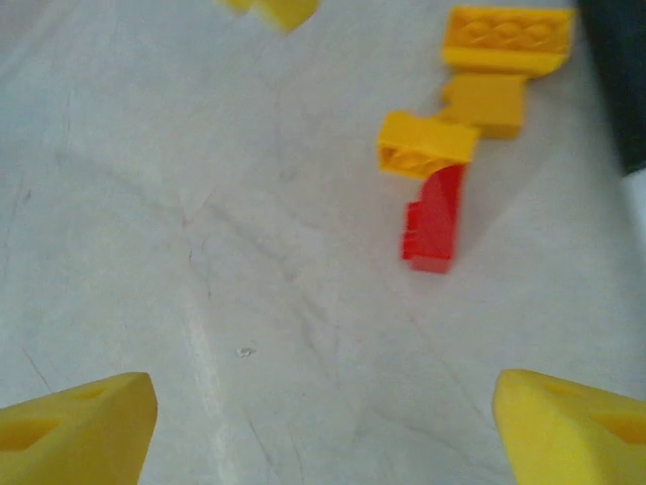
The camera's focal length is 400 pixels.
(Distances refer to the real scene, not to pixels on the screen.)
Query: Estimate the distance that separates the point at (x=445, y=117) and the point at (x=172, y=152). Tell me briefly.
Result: About 17.6 cm, straight-line.
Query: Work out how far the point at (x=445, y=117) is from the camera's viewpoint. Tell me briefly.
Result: 22.0 cm from the camera.
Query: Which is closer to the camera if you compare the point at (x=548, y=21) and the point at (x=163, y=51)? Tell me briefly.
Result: Going with the point at (x=548, y=21).
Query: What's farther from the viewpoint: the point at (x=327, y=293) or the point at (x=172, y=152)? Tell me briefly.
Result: The point at (x=172, y=152) sits farther back.
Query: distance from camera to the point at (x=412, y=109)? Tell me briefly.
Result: 24.0 cm or so.
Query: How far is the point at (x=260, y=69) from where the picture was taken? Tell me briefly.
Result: Its depth is about 27.2 cm.
